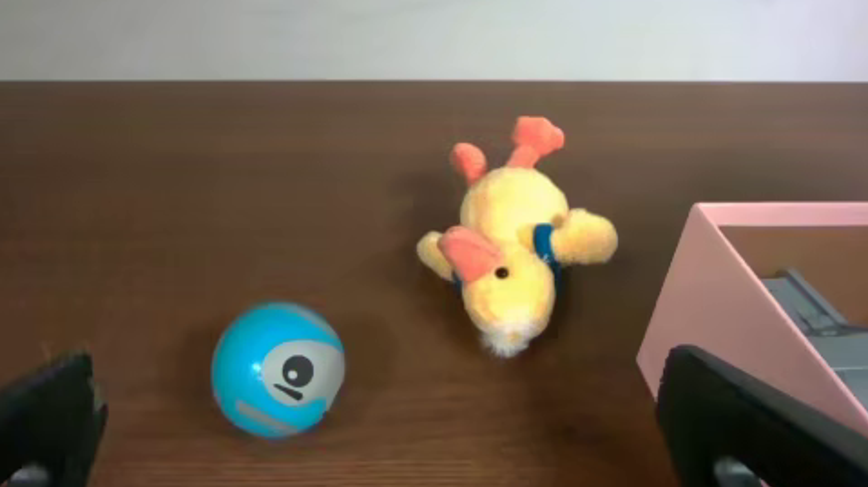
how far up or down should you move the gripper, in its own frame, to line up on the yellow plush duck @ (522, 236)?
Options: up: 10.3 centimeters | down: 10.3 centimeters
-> down: 10.3 centimeters
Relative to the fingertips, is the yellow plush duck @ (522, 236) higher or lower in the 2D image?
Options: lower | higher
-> higher
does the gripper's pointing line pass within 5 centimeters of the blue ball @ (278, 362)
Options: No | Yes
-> No
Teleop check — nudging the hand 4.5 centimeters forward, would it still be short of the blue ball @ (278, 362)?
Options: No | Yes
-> Yes
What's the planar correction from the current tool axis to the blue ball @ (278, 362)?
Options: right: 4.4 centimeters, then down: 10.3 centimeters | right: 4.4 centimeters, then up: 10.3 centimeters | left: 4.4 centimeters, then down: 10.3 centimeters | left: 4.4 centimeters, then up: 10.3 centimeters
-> left: 4.4 centimeters, then down: 10.3 centimeters
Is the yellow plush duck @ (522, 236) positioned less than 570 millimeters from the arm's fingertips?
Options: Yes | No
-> Yes
